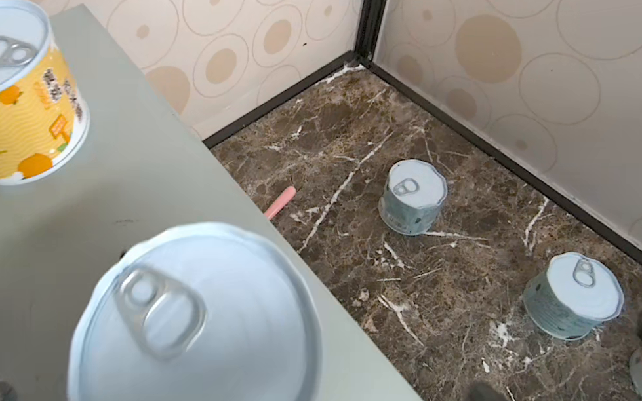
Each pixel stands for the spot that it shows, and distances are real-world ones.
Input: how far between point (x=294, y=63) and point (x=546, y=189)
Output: 43.2 centimeters
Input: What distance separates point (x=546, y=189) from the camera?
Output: 71.2 centimeters
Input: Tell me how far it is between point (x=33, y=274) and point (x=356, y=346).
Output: 15.4 centimeters
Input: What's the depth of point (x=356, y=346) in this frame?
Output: 19.8 centimeters
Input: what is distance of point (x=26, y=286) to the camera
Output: 19.2 centimeters
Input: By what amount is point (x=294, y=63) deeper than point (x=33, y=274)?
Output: 59.1 centimeters
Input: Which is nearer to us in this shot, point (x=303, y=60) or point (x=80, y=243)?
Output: point (x=80, y=243)
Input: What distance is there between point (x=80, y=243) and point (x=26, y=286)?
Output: 3.0 centimeters
